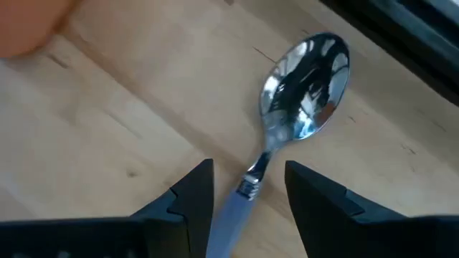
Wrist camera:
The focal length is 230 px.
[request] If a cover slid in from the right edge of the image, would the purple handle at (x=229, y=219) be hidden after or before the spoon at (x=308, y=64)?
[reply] After
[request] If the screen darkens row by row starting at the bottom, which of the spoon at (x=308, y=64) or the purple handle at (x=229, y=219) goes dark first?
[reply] The purple handle
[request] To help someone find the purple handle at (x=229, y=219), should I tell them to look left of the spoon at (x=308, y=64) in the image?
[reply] Yes
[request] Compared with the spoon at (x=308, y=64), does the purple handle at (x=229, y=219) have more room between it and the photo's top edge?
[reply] Yes
